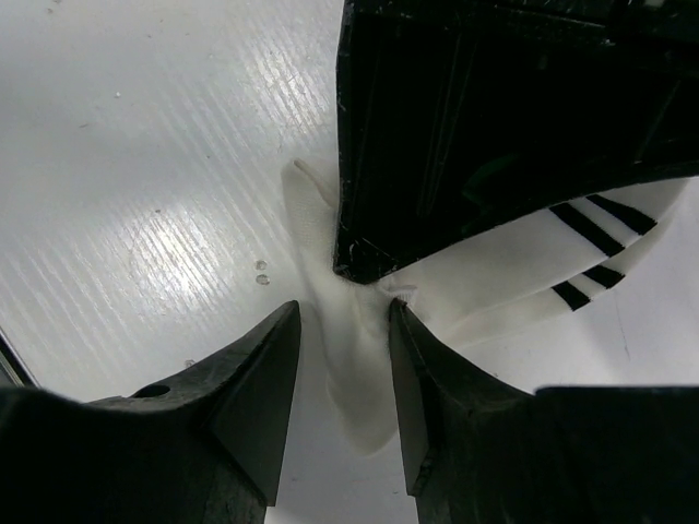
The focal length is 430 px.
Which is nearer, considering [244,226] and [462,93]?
[462,93]

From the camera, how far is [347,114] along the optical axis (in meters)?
0.099

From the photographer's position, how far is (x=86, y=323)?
5.77 inches

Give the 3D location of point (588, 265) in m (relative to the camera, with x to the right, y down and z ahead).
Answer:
(0.089, 0.002, 0.165)

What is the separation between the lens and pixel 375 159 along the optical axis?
0.108m

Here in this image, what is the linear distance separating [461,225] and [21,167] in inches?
5.79

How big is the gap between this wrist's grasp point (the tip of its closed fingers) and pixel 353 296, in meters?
0.007

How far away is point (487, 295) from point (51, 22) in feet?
0.592

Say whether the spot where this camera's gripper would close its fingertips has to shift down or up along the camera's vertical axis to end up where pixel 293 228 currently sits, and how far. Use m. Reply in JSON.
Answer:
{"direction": "up", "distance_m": 0.030}

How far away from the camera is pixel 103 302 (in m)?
0.147

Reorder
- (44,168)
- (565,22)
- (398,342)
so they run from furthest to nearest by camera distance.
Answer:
(44,168)
(398,342)
(565,22)

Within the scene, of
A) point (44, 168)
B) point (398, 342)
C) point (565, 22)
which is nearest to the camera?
point (565, 22)

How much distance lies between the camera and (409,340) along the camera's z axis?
0.107m

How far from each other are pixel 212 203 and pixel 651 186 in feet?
0.552

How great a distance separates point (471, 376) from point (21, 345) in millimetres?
150

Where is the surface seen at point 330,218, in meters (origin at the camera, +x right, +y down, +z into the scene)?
(-0.010, -0.014, 0.151)

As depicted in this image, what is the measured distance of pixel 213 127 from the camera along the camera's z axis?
0.152m

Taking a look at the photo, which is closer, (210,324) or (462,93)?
(462,93)

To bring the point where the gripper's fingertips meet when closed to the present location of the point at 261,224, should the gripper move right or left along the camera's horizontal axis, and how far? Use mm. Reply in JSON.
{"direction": "left", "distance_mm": 29}

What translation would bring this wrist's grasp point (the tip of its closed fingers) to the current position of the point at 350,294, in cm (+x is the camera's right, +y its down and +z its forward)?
(0.2, -0.6, 0.3)

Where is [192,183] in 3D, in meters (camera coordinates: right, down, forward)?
(-0.059, -0.027, 0.151)

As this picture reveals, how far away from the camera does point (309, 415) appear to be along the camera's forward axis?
0.155 meters

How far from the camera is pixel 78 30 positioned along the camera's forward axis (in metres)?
0.147

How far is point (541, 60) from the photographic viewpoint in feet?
0.261

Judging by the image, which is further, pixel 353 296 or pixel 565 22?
pixel 353 296

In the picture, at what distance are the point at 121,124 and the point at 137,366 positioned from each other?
0.277 ft
